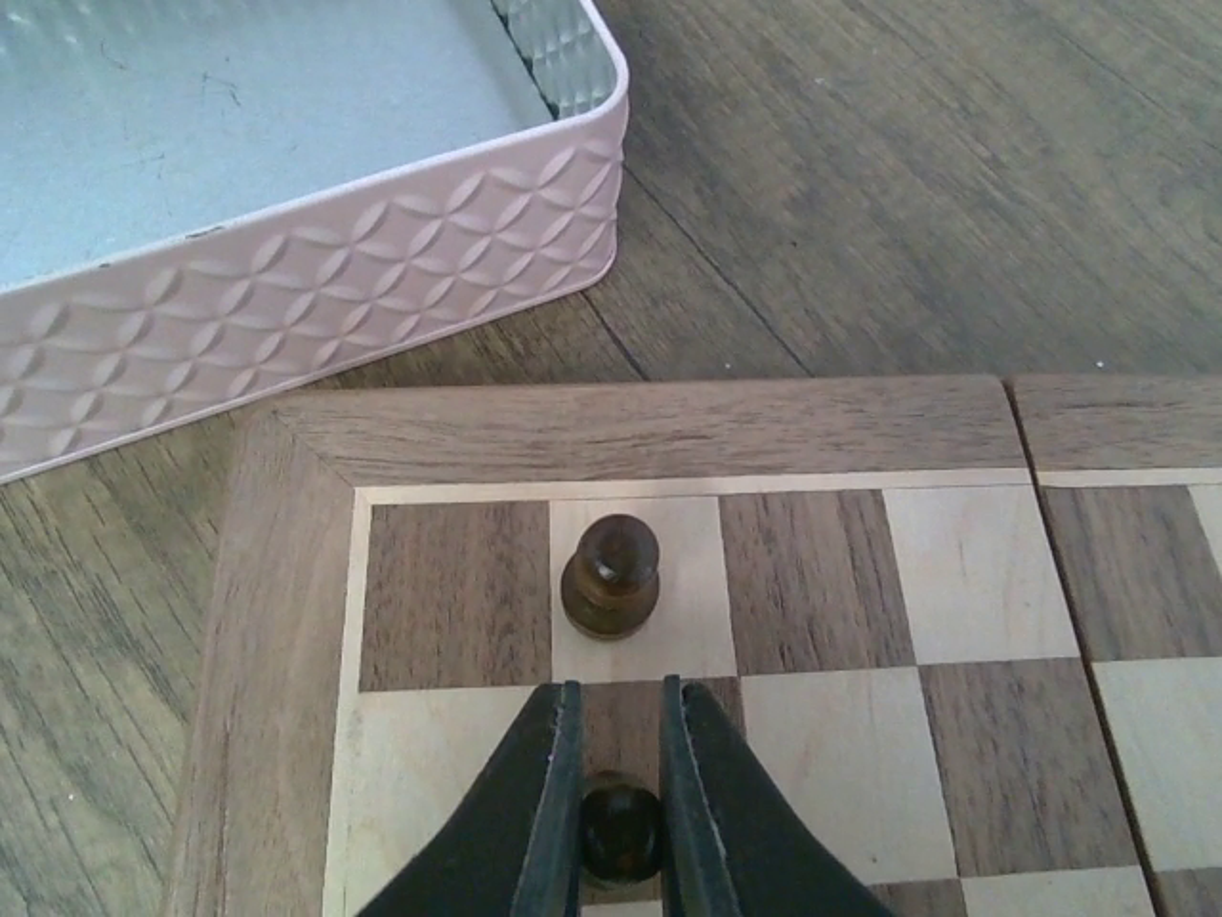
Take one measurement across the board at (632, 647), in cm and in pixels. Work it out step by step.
Physical size: about 14.2 cm
Opposite edges: (207, 647), (1077, 647)
Size in pixels = 1077 - 207 = 870 px
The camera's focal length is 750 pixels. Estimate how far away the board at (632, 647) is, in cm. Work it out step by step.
Depth = focal length * physical size / size in pixels = 750 * 14.2 / 870 = 12.2 cm
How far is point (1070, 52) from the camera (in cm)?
22.0
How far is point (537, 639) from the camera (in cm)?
11.9
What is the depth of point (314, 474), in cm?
12.8
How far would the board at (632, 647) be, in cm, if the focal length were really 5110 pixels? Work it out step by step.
Depth = focal length * physical size / size in pixels = 5110 * 14.2 / 870 = 83.4 cm
